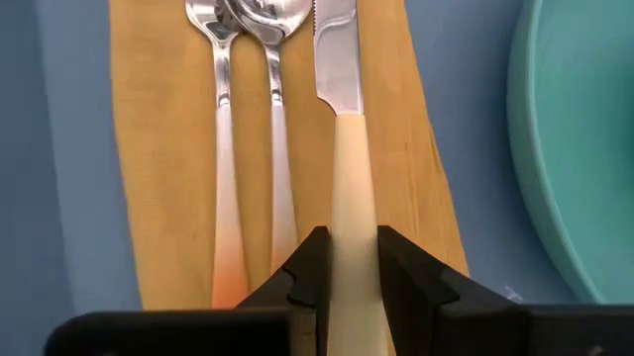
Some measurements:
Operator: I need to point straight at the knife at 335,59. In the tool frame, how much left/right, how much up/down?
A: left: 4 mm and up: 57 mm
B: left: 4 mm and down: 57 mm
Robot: A
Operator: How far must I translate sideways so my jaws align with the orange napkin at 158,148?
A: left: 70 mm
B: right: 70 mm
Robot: A
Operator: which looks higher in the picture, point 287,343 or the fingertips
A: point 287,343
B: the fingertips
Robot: B
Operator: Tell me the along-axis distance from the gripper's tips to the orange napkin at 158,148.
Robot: 18 mm.
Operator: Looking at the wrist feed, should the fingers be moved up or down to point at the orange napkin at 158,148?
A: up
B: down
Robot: A
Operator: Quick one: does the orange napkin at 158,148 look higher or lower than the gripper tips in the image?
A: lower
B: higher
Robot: B
